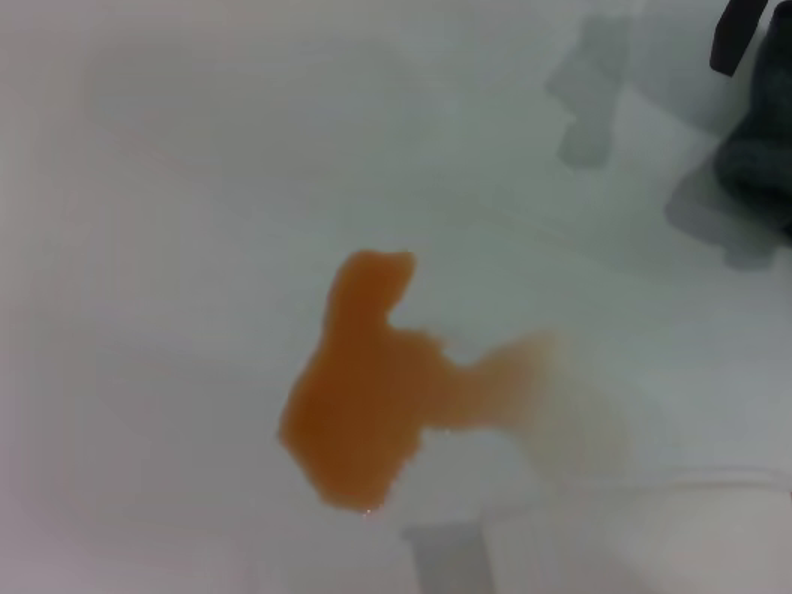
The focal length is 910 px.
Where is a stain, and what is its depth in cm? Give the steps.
Location: (378, 381)
Endpoints: (312, 356), (511, 433)
Span in the image = sqrt((511 - 312)^2 + (433 - 356)^2) = 213 px
Real span: about 5.9 cm
Distance = focal length * real span / span in the image = 910 * 5.9 / 213 = 25.2 cm
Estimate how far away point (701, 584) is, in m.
0.25
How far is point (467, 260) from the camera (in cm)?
28.0
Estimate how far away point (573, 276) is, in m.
0.29
